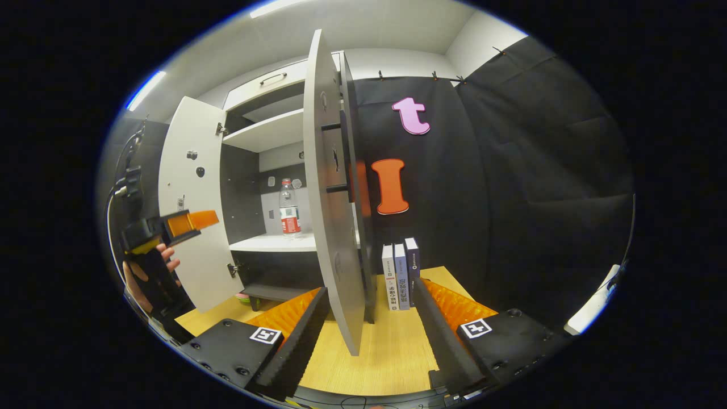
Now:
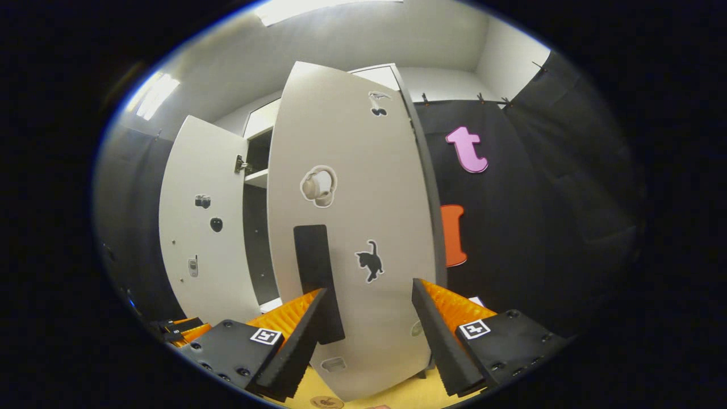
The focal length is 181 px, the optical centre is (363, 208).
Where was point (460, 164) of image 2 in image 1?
[402, 127]
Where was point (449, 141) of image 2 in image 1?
[395, 108]
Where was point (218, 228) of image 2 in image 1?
[201, 174]
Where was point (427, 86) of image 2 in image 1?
[389, 64]
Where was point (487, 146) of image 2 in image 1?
[432, 114]
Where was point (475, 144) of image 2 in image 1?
[419, 112]
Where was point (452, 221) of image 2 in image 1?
[393, 173]
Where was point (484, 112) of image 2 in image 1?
[434, 86]
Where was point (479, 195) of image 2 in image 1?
[420, 153]
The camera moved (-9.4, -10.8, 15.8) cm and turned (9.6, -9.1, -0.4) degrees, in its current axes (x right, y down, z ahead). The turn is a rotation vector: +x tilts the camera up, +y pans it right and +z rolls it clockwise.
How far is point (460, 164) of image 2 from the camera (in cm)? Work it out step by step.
Same point in image 1: (402, 127)
Lens distortion: too large to triangulate
Depth by eye ≈ 72.0 cm
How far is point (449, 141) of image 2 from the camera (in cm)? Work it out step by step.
Same point in image 1: (395, 108)
Lens distortion: too large to triangulate
Depth by eye ≈ 74.9 cm
